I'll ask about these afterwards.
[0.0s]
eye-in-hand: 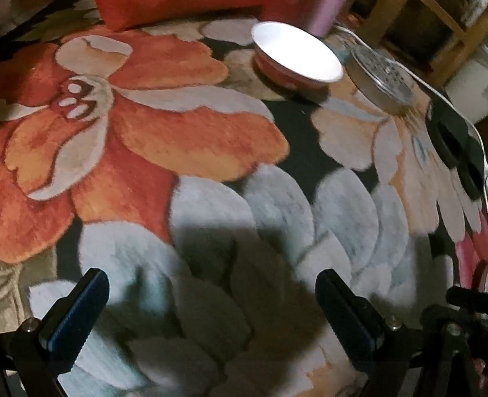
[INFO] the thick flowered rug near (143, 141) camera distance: 19.1 cm
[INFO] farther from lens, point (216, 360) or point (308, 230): point (308, 230)
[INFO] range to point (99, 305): 9.0 cm
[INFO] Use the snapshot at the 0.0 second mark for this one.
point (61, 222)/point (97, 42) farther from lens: point (97, 42)
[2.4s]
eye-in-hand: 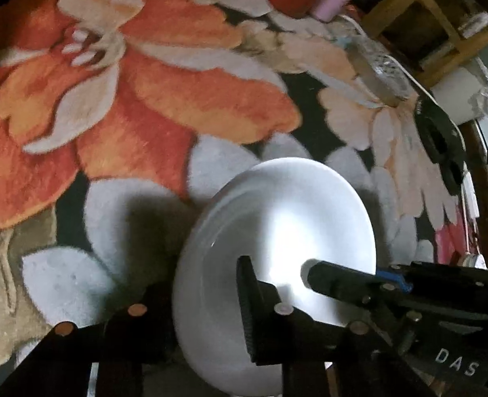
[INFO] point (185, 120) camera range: 17.5 cm
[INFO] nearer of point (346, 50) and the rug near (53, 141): the rug near (53, 141)
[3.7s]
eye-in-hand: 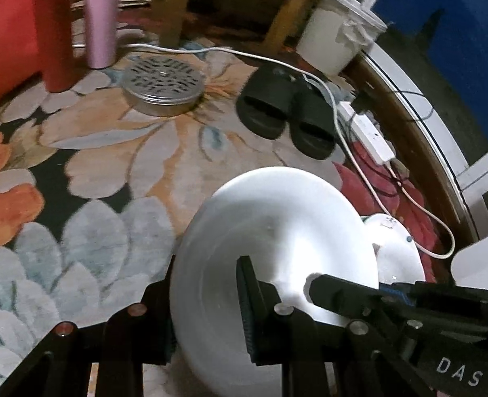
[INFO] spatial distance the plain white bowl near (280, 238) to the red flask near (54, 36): 39.5 cm
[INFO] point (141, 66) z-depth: 34.8 cm
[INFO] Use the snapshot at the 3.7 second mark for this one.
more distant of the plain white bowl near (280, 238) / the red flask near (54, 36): the red flask
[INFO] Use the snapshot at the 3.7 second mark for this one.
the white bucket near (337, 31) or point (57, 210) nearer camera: point (57, 210)
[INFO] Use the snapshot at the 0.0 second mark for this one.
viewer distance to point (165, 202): 17.8 cm
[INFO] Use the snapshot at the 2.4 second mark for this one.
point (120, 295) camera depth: 12.5 cm
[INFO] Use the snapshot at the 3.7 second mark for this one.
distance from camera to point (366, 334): 6.5 cm
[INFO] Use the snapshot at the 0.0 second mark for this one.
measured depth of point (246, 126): 22.8 cm
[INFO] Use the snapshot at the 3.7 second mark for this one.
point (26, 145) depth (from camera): 24.8 cm
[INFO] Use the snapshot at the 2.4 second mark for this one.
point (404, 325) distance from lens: 7.3 cm
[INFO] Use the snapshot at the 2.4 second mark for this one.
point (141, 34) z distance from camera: 18.0 cm
